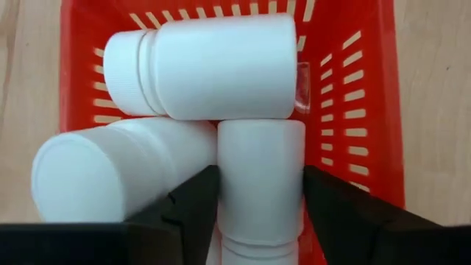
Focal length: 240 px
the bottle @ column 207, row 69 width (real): 3.7 centimetres.
